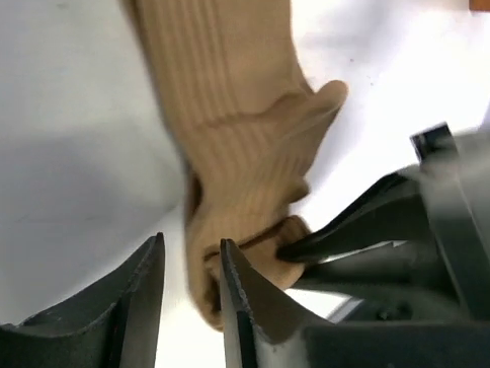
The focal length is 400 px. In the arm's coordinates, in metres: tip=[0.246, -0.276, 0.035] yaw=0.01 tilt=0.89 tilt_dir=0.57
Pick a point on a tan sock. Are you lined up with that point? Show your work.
Tan sock: pixel (247, 121)
Going straight down, the gripper lands at: (147, 221)
Gap right in the image ≈ 0.046 m
Gap up in the image ≈ 0.037 m
Image right, in the arm's axes = (cos(yaw), sin(yaw)) = (cos(0.01), sin(0.01)) = (1.000, 0.010)
Image up, in the arm's axes = (-sin(yaw), cos(yaw)) = (-0.010, 1.000)
Move = gap right · image right + gap up · image up = 0.046 · (1.000, 0.010) + 0.037 · (-0.010, 1.000) = (0.046, 0.037) m
Target = tip + move = (0.246, -0.276) + (0.046, 0.037) = (0.292, -0.239) m
Length of the move = √(0.046² + 0.037²) = 0.059 m
Lined up (within 0.02 m)? 0.059 ≥ 0.02, so no
